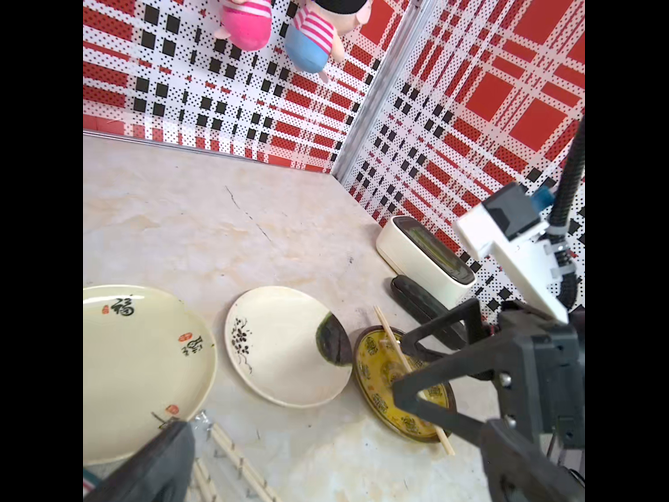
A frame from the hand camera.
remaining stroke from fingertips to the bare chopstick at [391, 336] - 0.266 m
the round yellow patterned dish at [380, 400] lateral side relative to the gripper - right
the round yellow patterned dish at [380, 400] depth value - 0.353 m
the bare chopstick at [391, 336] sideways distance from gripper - right: 0.078 m
